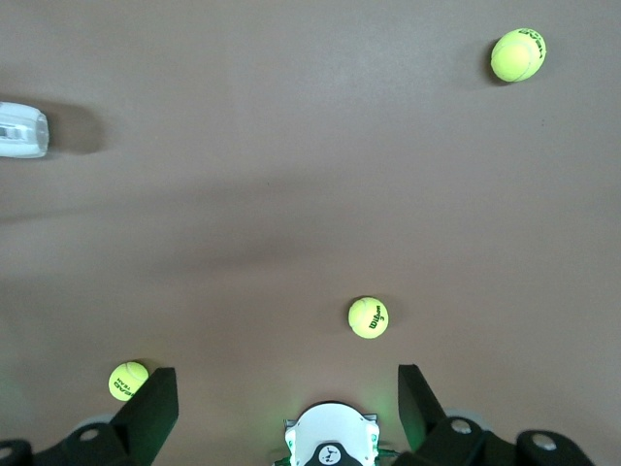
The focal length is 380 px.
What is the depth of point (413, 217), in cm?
63.2
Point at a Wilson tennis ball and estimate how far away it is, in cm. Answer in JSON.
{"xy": [128, 378], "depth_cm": 69.6}
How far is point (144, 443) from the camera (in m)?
0.12
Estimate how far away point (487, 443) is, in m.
0.10
